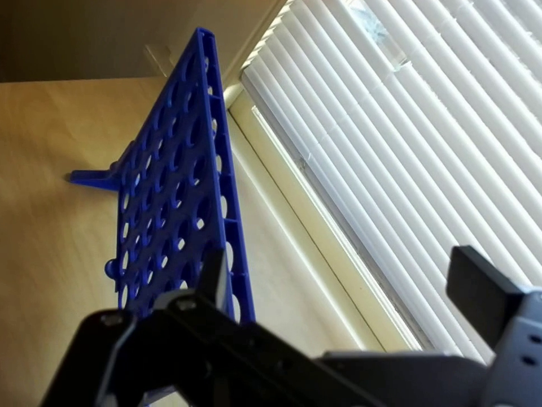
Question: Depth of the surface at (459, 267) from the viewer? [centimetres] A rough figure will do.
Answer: Approximately 15 cm.

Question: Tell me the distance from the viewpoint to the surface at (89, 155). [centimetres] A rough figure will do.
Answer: Approximately 52 cm.

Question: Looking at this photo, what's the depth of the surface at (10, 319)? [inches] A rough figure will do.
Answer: Approximately 15 in.

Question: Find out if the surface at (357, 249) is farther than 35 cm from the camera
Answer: Yes.

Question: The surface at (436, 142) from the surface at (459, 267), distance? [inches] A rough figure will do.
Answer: Approximately 17 in.

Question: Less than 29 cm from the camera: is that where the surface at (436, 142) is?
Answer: No.

